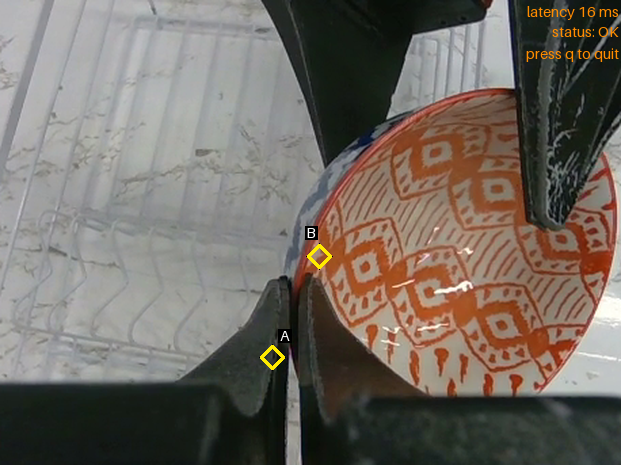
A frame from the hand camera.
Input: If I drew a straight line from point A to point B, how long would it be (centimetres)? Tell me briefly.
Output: 7.7 cm or so.
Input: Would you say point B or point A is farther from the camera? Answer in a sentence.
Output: Point B is deeper.
